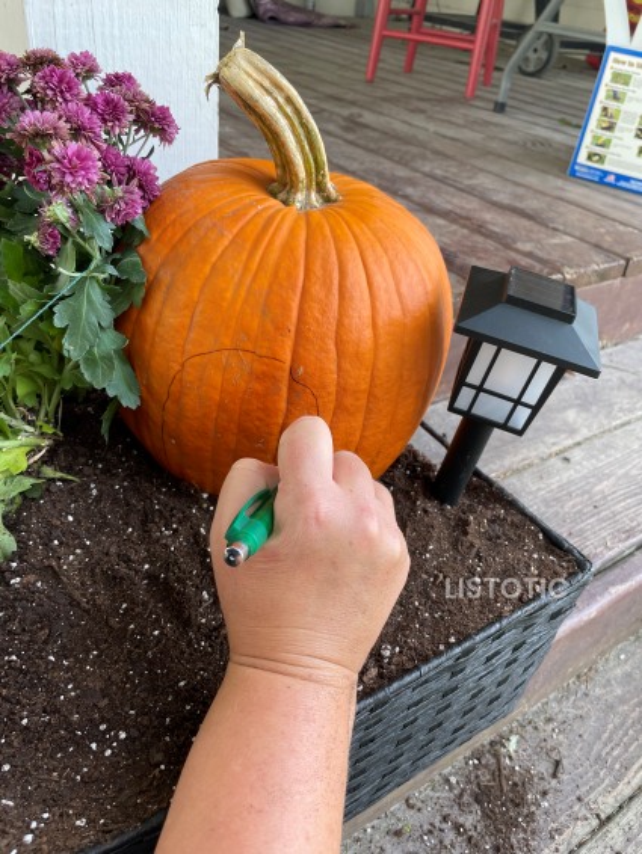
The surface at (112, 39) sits 91.0 cm from the camera.
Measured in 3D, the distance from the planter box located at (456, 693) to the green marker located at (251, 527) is 29.6 cm.
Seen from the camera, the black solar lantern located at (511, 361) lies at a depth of 75.3 cm.
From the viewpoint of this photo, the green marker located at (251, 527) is 58.5 cm away.
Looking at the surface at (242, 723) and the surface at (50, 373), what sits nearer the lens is the surface at (242, 723).
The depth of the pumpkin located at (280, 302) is 73.5 cm.
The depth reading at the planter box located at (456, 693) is 80.0 cm.
